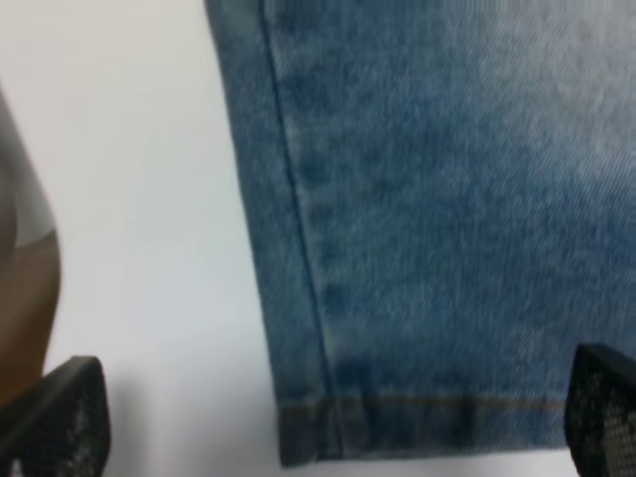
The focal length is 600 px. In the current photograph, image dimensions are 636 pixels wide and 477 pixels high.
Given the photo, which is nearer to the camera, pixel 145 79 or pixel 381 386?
pixel 145 79

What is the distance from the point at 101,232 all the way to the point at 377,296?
0.074 m

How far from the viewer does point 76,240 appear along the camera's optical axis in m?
0.154

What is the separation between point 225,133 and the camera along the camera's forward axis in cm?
15.0

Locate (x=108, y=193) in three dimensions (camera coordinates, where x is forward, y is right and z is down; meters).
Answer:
(0.151, -0.053, -0.012)

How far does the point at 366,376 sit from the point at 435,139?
0.223 ft

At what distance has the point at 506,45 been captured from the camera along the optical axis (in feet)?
0.489

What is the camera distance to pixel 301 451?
17.2 cm

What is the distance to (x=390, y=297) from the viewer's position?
16.5 centimetres

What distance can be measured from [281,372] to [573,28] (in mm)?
116

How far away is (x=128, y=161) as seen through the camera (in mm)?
150

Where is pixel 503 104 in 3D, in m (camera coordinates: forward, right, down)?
(0.153, 0.046, -0.034)

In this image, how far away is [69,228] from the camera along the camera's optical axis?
153mm

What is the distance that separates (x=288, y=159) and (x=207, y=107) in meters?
0.023

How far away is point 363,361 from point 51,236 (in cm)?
8.8

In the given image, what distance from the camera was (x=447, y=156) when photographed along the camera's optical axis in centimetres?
15.6

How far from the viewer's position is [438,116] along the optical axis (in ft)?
0.500

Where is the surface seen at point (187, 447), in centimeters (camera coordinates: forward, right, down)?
(17.5, -3.8, 5.9)

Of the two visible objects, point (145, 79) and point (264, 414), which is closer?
point (145, 79)

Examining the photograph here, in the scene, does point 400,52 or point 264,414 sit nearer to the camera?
point 400,52

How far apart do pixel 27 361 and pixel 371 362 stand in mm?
92
